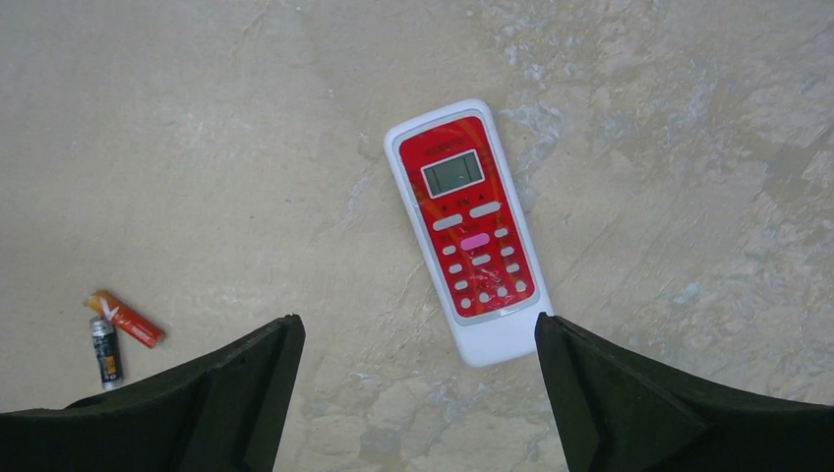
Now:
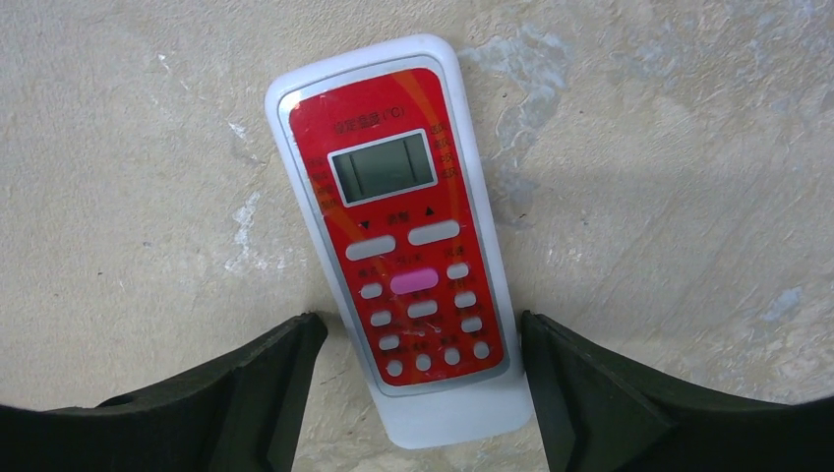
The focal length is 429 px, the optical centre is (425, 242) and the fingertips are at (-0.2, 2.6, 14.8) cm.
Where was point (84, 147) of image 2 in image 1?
[268, 135]
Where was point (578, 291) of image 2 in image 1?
[558, 267]
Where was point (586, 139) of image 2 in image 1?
[570, 169]
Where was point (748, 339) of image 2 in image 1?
[667, 316]
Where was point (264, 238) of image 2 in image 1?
[364, 206]
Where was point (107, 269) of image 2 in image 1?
[257, 215]
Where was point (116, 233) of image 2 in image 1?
[271, 191]
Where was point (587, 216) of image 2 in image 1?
[567, 217]
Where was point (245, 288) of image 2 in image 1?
[344, 239]
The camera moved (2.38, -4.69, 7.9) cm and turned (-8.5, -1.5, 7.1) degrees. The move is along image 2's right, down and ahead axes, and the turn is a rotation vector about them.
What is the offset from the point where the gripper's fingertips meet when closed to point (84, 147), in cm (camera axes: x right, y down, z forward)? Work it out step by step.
Match in image 1: (268, 135)
Lens distortion: small
Without the rotation = (268, 135) rotated by (8.5, 1.5, -7.1) degrees = (257, 87)
Shift in x = 257 - 84 = 173 px
Pixels from centre = 257 - 425 = -168 px
Depth = (focal length · move right - pixels from centre · move ahead) / shift = (429 · 2.38 - (-168) · 7.9) / 173 = (1021.02 - (-1327.2)) / 173 = 2348.22 / 173 = 13.6 cm
Right of the camera ≈ -11.0 cm
Down from the camera ≈ -3.1 cm
From the fingertips = (right, down, depth) - fingertips = (-11.0, -3.1, 13.6) - (-0.2, 2.6, 14.8) = (-10.8, -5.7, -1.2) cm
Between the fingers? no
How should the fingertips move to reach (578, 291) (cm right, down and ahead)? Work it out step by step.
Match in image 1: (558, 267)
Lens distortion: small
Without the rotation = (558, 267) rotated by (8.5, 1.5, -7.1) degrees = (569, 186)
Shift in y = 186 - 291 = -105 px
Pixels from centre = 186 - 242 = -56 px
Depth = (focal length · move down - pixels from centre · move ahead) / shift = (429 · (-4.69) - (-56) · 7.9) / (-105) = (-2012.01 - (-442.4)) / (-105) = -1569.61 / (-105) = 14.9 cm
Right of the camera = (x - centre x) · depth / focal length = (578 - 425) · 14.9 / 429 = 5.3 cm
Down from the camera = (y - centre y) · depth / focal length = (291 - 242) · 14.9 / 429 = 1.7 cm
From the fingertips = (right, down, depth) - fingertips = (5.3, 1.7, 14.9) - (-0.2, 2.6, 14.8) = (5.5, -0.9, 0.1) cm
Between the fingers? no
